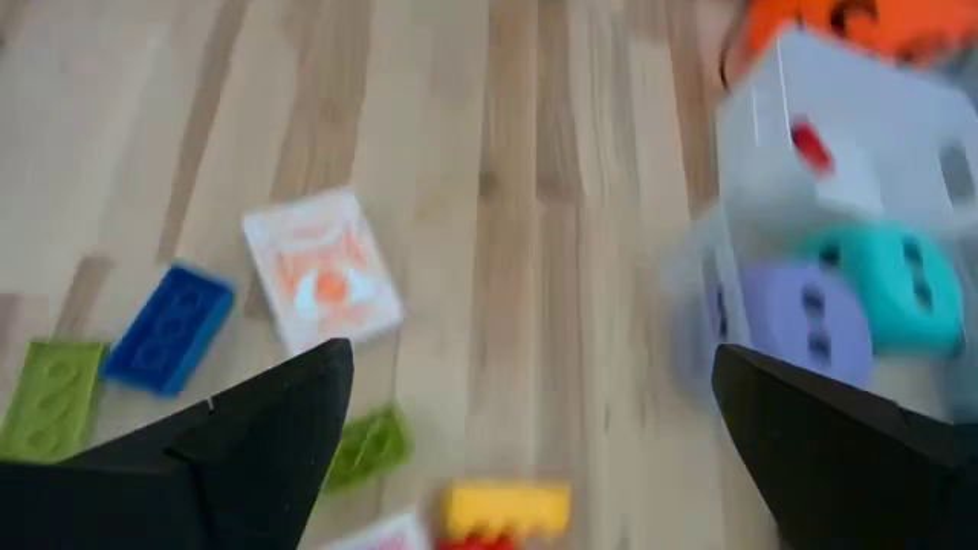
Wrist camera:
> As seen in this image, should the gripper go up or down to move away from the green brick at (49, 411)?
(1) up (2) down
1
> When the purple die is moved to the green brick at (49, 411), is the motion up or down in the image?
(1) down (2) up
1
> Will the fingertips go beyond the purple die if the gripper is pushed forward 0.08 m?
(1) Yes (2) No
2
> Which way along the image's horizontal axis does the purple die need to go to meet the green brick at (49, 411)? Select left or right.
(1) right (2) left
2
